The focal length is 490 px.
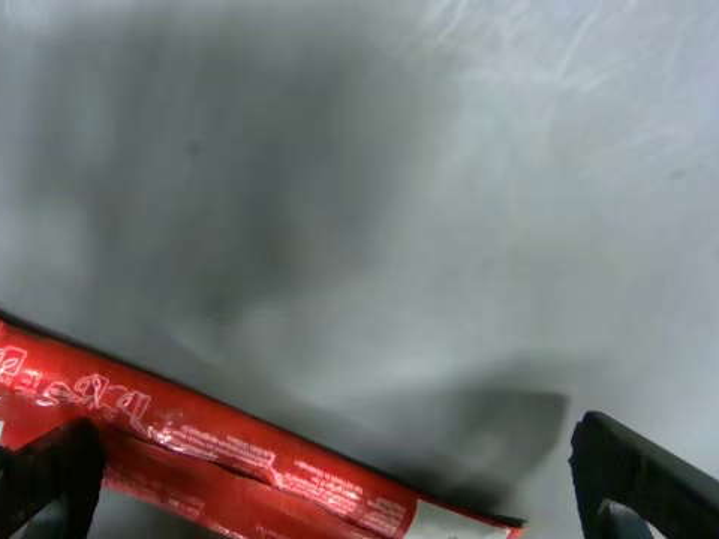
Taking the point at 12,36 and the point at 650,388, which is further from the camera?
the point at 650,388

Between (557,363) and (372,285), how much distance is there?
42 mm

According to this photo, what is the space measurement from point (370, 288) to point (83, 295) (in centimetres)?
5.4

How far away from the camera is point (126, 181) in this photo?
0.081 metres

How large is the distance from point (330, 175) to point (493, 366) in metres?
0.051

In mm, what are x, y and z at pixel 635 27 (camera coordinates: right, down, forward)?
(43, -38, 78)

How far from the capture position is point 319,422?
103 mm

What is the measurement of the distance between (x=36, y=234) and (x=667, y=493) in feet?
0.361

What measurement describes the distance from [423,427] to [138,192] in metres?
0.073

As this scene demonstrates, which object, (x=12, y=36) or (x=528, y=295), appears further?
(x=528, y=295)

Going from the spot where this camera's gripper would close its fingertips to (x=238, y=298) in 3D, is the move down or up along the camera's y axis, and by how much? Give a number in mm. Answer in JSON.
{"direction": "up", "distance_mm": 28}

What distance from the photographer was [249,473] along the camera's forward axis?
0.335 ft

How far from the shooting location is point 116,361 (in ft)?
0.312

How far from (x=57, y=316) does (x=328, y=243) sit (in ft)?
0.178

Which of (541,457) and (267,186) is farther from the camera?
(541,457)

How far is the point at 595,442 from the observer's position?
90mm

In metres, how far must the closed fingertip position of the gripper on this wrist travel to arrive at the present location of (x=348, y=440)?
0.011

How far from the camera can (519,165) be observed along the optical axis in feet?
0.274

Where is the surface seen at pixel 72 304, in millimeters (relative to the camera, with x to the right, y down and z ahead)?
(-55, 7, 90)

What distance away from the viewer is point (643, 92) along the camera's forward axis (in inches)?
3.18

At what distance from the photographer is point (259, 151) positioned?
0.264 feet

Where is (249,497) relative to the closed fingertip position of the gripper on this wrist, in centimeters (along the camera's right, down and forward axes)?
(-1.9, 1.5, 0.8)

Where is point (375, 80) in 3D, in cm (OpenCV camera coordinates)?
(0.2, -3.0, 7.7)

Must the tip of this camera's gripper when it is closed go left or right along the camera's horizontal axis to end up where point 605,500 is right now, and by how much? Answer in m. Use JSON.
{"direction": "right", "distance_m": 0.047}

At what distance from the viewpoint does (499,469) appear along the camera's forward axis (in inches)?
4.33
